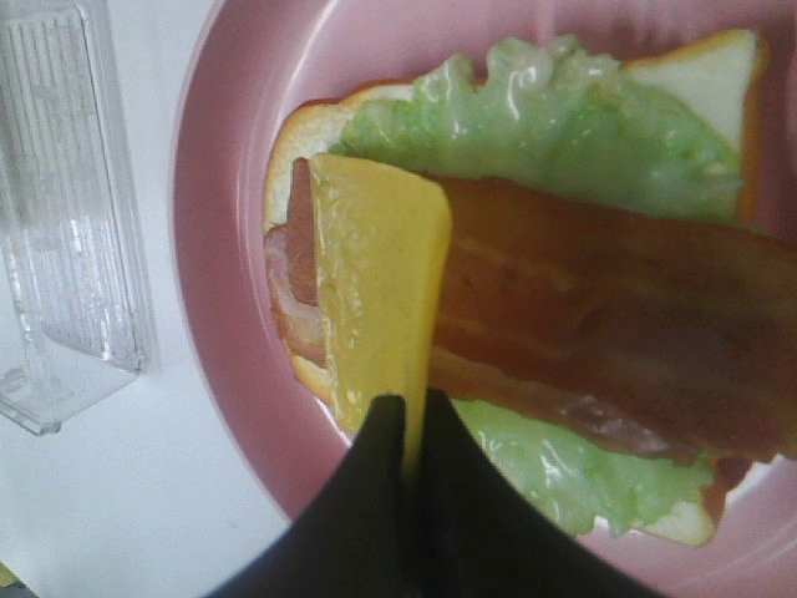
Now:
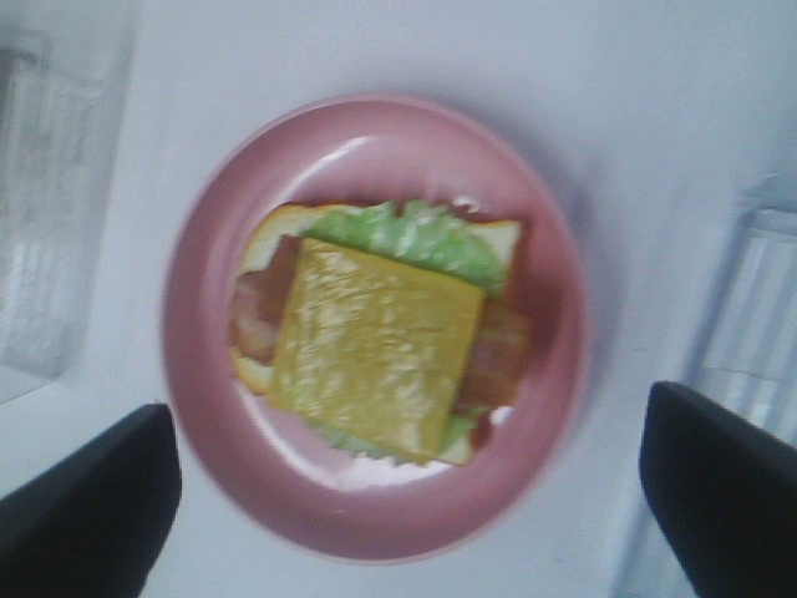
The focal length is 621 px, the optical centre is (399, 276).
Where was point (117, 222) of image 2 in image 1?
[142, 177]
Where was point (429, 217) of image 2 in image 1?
[535, 69]
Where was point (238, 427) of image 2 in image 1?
[319, 448]
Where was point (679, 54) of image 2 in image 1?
out of view
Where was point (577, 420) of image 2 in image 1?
out of view
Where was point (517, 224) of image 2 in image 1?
[747, 39]
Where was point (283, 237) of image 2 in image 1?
[295, 164]
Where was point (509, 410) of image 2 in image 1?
hidden
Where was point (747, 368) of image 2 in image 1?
out of view
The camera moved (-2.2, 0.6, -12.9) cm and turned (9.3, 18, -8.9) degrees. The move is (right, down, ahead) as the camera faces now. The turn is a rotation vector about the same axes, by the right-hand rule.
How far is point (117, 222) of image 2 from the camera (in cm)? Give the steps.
Same point in image 1: (142, 177)
Lens distortion: small
With the camera's turn undone = (142, 177) rotated by (-9.3, -18, 8.9) degrees = (-106, 207)
Shift in x = -106 - 117 = -223 px
Pixels from centre = -106 - 399 = -505 px
Depth = (focal length * move right - pixels from centre * move ahead) / shift = (621 * (-2.2) - (-505) * (-12.9)) / (-223) = (-1366.2 - 6514.5) / (-223) = -7880.7 / (-223) = 35.3 cm
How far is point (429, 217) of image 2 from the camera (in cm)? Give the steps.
Same point in image 1: (535, 69)
Lens distortion: small
With the camera's turn undone = (535, 69) rotated by (-9.3, -18, 8.9) degrees = (358, 187)
Shift in x = 358 - 429 = -71 px
Pixels from centre = 358 - 399 = -41 px
Depth = (focal length * move right - pixels from centre * move ahead) / shift = (621 * (-2.2) - (-41) * (-12.9)) / (-71) = (-1366.2 - 528.9) / (-71) = -1895.1 / (-71) = 26.7 cm
